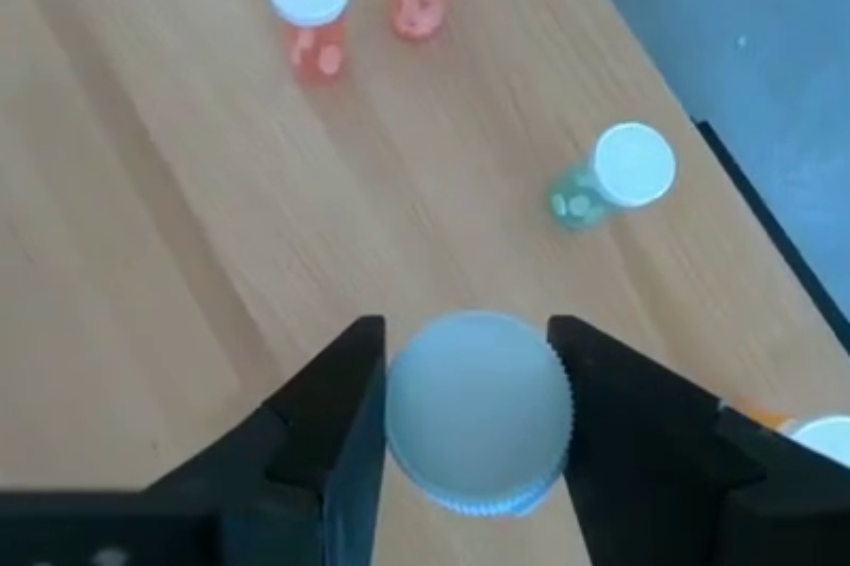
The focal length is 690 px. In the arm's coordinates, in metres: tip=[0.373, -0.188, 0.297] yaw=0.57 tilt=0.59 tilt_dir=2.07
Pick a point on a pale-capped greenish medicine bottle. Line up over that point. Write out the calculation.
Pale-capped greenish medicine bottle: at (480, 415)
Going straight down, the gripper lands at: (451, 356)
Gap right in the picture ≈ 0.001 m
Gap up in the picture ≈ -0.009 m
Picture right, in the arm's axes = (cos(yaw), sin(yaw)) = (cos(0.57), sin(0.57)) = (0.842, 0.540)
Picture up, in the arm's axes = (-sin(yaw), cos(yaw)) = (-0.540, 0.842)
Move = gap right × picture right + gap up × picture up = 0.001 × (0.842, 0.540) + (-0.009) × (-0.540, 0.842) = (0.006, -0.007) m
Goal = tip + move = (0.373, -0.188) + (0.006, -0.007) = (0.379, -0.195) m
Distance to move = √(0.006² + (-0.007)²) = 0.009 m
Already lined up (within 0.02 m)? 0.009 < 0.02, so yes
